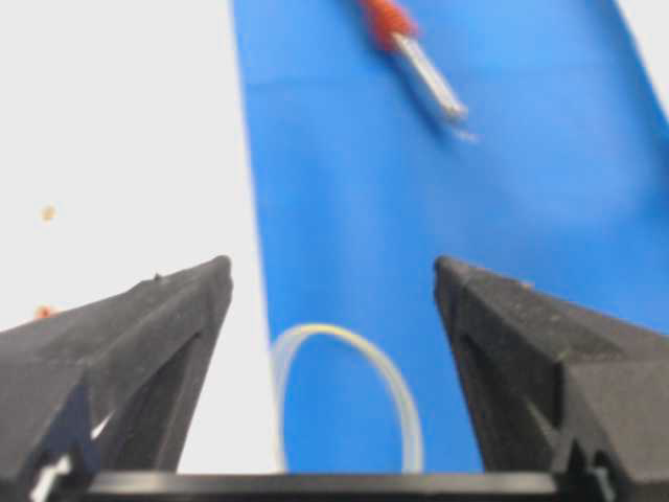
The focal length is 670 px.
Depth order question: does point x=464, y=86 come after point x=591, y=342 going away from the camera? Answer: yes
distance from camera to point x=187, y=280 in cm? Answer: 12.4 cm
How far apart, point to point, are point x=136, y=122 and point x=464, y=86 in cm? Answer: 22.2 cm
